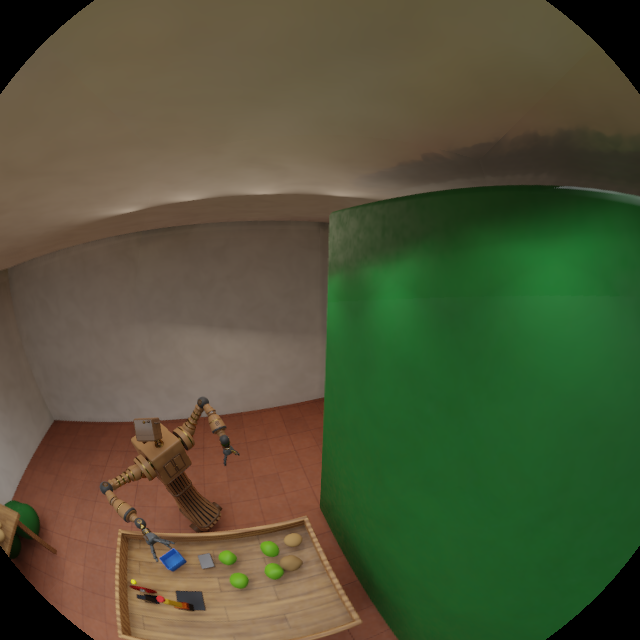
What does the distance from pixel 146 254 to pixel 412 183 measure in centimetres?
322.4

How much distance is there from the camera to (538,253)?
1.028 ft

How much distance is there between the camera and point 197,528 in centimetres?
156.9

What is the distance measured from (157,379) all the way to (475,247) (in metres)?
4.090

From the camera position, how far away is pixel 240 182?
102.4 cm

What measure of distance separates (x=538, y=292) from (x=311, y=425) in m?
3.745

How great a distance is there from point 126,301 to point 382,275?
3.456m

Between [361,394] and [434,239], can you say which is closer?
[434,239]

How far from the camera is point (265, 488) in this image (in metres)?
2.373

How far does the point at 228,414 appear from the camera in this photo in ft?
12.088

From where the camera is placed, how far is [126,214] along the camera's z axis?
48.51 inches

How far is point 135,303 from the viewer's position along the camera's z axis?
8.647ft

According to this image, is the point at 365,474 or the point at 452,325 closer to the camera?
the point at 452,325

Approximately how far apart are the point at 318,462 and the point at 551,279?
3299 millimetres

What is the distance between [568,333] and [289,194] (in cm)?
156.5

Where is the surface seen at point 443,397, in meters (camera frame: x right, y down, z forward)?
(0.364, 0.229, 0.605)

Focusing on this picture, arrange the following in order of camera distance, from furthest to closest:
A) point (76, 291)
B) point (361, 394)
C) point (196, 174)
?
point (76, 291) > point (361, 394) > point (196, 174)

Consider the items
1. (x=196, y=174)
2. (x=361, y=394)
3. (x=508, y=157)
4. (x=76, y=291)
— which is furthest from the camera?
(x=76, y=291)

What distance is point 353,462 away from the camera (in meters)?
1.217

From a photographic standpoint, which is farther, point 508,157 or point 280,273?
point 280,273

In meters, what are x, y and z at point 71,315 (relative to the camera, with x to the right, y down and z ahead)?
(-3.846, -0.070, 2.189)

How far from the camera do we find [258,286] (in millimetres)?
3270

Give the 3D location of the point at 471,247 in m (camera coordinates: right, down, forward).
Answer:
(0.370, -0.177, 0.476)
